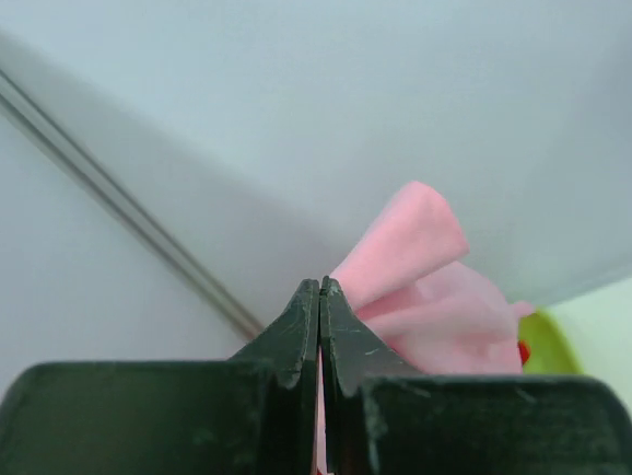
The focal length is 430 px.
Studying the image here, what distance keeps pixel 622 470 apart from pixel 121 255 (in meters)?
0.600

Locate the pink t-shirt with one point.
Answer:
(422,279)

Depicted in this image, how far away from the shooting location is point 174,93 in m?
0.511

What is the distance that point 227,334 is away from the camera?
708mm

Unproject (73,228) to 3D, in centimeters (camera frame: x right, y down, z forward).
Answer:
(-28.9, -1.1, 50.8)

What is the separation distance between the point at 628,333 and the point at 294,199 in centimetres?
55.8

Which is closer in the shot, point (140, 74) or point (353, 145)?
point (140, 74)

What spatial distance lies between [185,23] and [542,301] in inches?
28.27

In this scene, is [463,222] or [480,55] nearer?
[480,55]

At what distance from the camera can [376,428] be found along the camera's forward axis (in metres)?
0.032

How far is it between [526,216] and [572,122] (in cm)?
15.3

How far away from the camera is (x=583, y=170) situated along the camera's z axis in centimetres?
61.0

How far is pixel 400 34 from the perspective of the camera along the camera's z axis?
1.594 ft

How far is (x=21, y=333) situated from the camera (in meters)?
0.401

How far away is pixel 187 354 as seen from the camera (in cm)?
59.5

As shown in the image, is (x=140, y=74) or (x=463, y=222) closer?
(x=140, y=74)

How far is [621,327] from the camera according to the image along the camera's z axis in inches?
26.26

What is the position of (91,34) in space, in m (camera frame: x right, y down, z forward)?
(-0.248, -0.224, 0.466)
